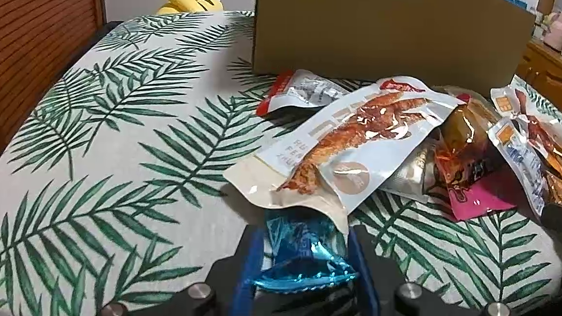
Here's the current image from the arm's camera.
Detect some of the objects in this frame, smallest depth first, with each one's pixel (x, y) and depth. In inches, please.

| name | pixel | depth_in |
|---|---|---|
| white snack bag | [335, 160] | 5.8 |
| pink snack bag | [500, 190] | 7.0 |
| white snack bag | [514, 147] | 7.1 |
| red and silver package | [301, 88] | 8.4 |
| white snack bag | [505, 100] | 9.7 |

